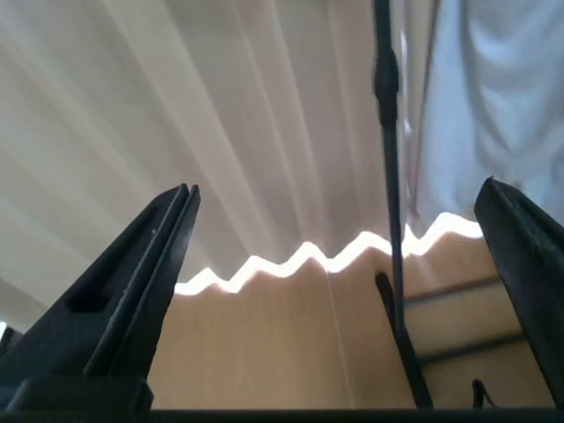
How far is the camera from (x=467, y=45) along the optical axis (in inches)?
22.75

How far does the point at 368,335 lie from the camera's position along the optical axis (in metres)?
1.025

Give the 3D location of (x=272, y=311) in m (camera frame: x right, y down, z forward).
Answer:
(-0.028, 0.293, 1.123)

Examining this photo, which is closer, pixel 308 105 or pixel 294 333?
pixel 308 105

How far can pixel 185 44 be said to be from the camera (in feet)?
1.957

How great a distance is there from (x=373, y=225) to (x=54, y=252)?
0.805 meters

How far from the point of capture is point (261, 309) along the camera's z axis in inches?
44.78

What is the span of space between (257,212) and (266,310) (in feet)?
1.198

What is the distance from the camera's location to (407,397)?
91.1 cm

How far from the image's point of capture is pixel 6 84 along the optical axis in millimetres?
634

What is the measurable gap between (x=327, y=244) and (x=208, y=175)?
40.0 cm

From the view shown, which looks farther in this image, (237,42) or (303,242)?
(303,242)

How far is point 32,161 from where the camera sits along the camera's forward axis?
75.8cm

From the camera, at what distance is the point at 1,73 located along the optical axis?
0.619 metres

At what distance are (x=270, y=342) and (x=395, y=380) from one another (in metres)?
0.354

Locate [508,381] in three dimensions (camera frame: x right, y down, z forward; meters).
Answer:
(0.546, 0.411, 0.878)

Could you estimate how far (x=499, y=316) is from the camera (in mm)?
966

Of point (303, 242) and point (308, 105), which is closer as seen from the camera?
point (308, 105)

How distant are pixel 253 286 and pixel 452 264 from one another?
597 mm

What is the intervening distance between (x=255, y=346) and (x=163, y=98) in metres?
0.734

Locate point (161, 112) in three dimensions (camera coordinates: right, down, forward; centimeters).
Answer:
(-21.1, -17.5, 68.6)
